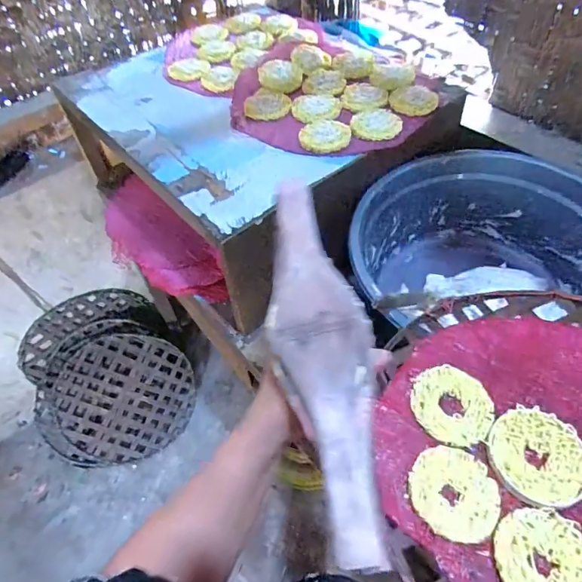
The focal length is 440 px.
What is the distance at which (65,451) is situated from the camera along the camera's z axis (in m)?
1.37

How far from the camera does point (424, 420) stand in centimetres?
43.4

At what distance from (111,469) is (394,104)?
1.32 meters

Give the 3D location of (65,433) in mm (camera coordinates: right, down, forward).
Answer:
(-699, 441, 1362)

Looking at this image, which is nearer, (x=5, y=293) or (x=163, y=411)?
(x=5, y=293)

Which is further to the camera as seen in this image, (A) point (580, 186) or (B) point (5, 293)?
(B) point (5, 293)

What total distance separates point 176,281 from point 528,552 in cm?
66.7

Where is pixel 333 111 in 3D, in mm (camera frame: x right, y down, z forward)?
(72, -301, 739)

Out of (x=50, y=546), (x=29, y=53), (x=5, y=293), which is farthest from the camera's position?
(x=50, y=546)

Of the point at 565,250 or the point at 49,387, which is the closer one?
the point at 565,250

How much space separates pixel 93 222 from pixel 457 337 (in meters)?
1.03

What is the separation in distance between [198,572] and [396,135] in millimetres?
626

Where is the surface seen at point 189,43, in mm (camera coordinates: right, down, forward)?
(-218, -531, 941)

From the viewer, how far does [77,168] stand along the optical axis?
3.524ft

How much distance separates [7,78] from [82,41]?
0.639ft

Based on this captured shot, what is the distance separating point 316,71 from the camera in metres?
0.82

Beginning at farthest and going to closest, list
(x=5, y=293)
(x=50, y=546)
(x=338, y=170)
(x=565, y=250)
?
(x=50, y=546), (x=5, y=293), (x=565, y=250), (x=338, y=170)

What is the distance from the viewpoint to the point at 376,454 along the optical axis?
418 mm

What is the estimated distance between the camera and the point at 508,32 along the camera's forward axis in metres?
0.87

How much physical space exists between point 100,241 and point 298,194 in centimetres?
104.7

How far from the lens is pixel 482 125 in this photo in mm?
932

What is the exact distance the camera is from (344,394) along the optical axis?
10.75 inches

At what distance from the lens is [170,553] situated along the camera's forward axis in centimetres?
31.8
